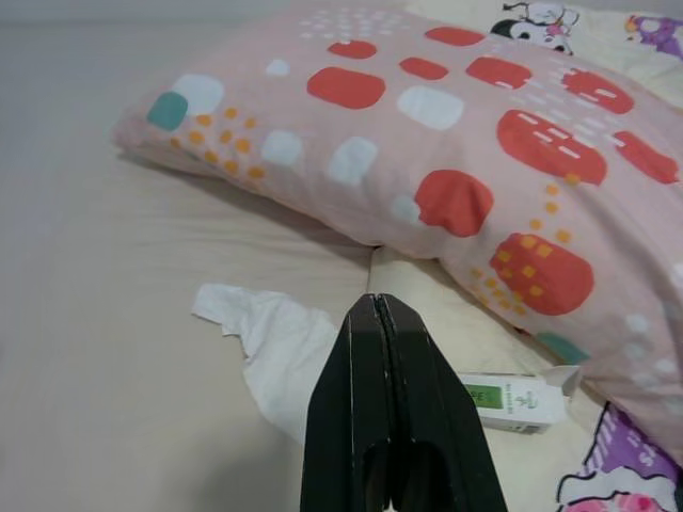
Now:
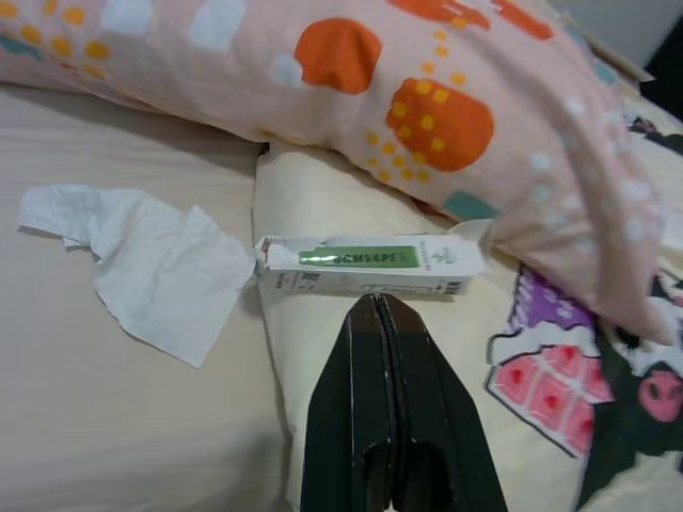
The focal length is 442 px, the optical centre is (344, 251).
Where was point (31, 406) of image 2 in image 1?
[197, 465]
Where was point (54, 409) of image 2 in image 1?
[211, 470]
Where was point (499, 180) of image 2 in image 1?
[593, 332]
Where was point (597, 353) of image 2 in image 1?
[674, 507]
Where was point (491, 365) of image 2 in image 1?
[559, 504]
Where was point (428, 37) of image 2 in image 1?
[538, 194]
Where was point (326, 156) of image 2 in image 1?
[433, 268]
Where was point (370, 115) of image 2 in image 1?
[476, 257]
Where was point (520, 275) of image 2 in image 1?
[605, 411]
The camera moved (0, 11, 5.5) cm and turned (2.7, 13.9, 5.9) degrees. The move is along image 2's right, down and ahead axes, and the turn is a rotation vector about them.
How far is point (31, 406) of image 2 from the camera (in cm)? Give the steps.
Same point in image 1: (197, 465)
Lens distortion: small
Without the rotation = (197, 465) rotated by (-2.7, -13.9, -5.9) degrees = (87, 541)
Parallax in y = 541 - 406 = 135 px
Pixels from centre = 541 - 251 = 290 px
Depth = (focal length * move down - pixels from centre * move ahead) / parallax = (442 * 11 - 290 * 5.5) / 135 = (4862 - 1595) / 135 = 3267 / 135 = 24.2 cm
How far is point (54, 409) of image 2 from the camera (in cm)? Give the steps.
Same point in image 1: (211, 470)
Lens distortion: small
Without the rotation = (211, 470) rotated by (-2.7, -13.9, -5.9) degrees = (106, 542)
Parallax in y = 542 - 409 = 133 px
Pixels from centre = 542 - 251 = 291 px
Depth = (focal length * move down - pixels from centre * move ahead) / parallax = (442 * 11 - 291 * 5.5) / 133 = (4862 - 1600.5) / 133 = 3261.5 / 133 = 24.5 cm
